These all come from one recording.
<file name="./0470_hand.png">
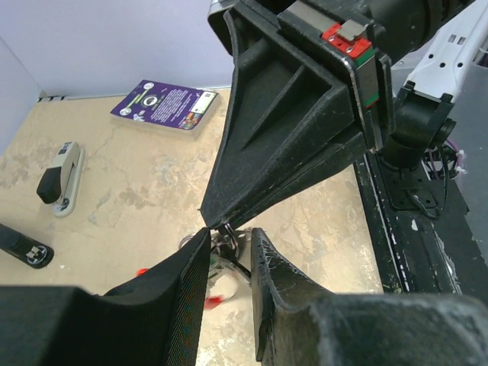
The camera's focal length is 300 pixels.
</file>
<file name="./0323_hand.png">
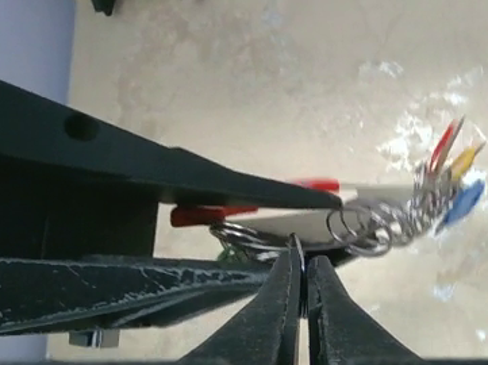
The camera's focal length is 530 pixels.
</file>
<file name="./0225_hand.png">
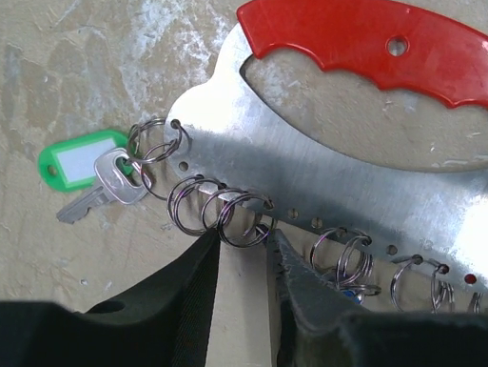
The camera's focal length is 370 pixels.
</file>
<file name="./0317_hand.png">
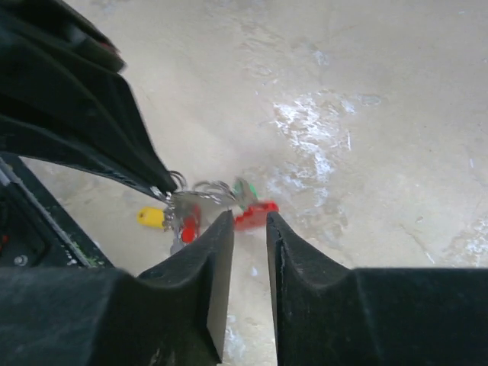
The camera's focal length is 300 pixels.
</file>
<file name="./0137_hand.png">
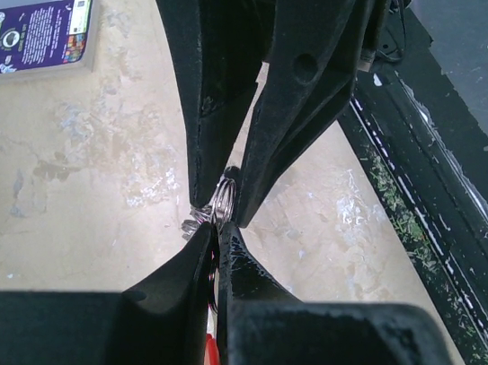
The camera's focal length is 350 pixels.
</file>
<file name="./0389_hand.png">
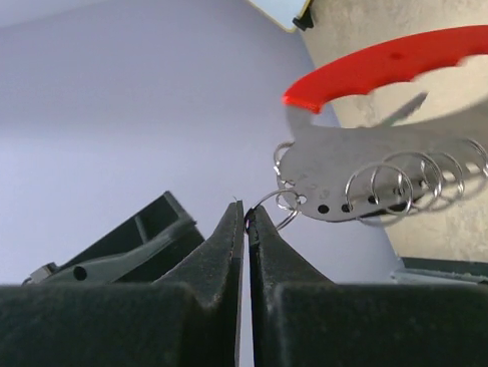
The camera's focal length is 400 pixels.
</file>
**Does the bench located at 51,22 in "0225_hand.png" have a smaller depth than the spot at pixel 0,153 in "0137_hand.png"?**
Yes.

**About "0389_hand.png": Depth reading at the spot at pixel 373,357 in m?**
0.032 m.

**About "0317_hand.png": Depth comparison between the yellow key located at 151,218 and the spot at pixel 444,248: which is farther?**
The yellow key located at 151,218.

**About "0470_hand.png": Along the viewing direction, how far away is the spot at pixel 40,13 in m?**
0.599 m.

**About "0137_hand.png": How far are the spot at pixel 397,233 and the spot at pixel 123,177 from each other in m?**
0.354 m.

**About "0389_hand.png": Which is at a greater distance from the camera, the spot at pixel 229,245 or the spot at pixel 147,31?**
The spot at pixel 147,31.

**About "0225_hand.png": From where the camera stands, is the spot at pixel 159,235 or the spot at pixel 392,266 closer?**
The spot at pixel 392,266.

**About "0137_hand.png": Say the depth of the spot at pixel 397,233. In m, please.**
0.412 m.

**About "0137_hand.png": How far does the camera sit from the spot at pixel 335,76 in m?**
0.122 m.

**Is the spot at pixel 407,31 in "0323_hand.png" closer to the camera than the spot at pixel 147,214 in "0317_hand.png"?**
No.

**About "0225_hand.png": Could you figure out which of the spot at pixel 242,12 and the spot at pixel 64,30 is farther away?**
The spot at pixel 64,30.

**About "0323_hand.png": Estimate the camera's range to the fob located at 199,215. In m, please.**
0.194 m.

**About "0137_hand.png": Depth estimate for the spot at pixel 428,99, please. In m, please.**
0.424 m.

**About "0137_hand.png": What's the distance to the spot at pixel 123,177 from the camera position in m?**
0.470 m.

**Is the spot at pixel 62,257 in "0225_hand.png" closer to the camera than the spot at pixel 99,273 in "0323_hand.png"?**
No.

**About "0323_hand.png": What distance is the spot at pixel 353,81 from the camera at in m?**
0.516 m.

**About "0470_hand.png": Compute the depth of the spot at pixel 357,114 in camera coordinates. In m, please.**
0.124 m.

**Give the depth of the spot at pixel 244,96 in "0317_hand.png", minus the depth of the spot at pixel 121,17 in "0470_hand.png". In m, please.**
-0.241 m.

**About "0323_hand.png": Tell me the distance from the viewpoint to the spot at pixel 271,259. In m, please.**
0.175 m.

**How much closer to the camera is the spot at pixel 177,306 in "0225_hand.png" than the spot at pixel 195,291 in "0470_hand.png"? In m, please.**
0.024 m.

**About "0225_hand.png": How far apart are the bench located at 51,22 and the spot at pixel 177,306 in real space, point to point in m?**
0.146 m.

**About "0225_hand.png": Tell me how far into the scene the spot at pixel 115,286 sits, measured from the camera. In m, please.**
0.178 m.

